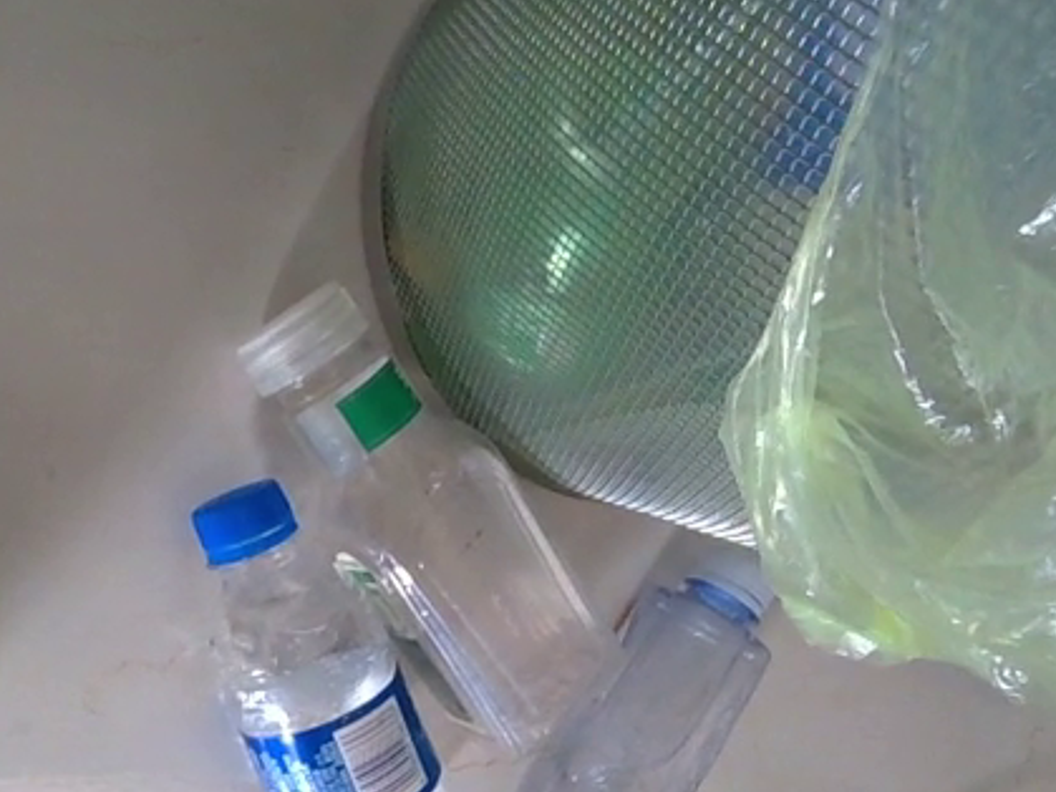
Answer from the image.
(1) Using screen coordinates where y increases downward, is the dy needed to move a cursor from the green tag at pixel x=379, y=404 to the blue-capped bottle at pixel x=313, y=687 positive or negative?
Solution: positive
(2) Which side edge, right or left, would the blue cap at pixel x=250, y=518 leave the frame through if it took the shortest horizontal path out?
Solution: left
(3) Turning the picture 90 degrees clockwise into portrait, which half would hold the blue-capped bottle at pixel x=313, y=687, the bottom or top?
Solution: top
